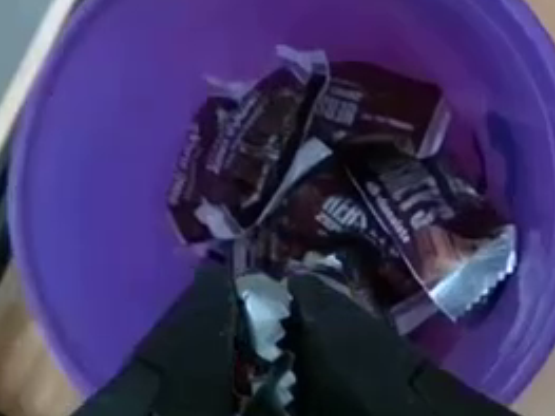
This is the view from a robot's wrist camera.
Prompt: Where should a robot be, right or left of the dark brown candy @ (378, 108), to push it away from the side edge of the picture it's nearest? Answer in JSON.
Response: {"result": "right"}

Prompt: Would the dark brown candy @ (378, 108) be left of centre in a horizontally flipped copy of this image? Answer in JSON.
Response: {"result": "yes"}

